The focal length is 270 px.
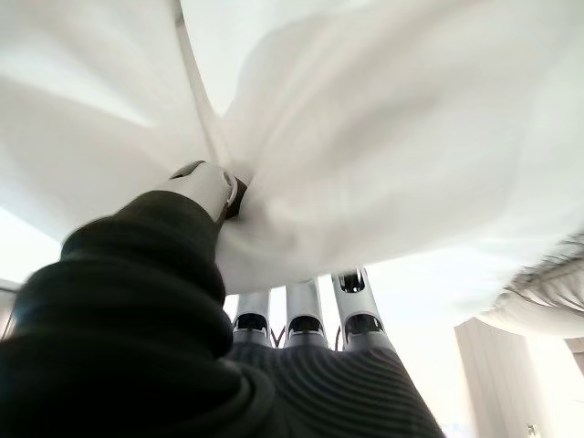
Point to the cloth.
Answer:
(366, 137)

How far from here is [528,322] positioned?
1.043m

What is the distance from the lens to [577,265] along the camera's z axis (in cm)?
68.5

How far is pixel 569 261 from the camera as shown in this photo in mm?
707
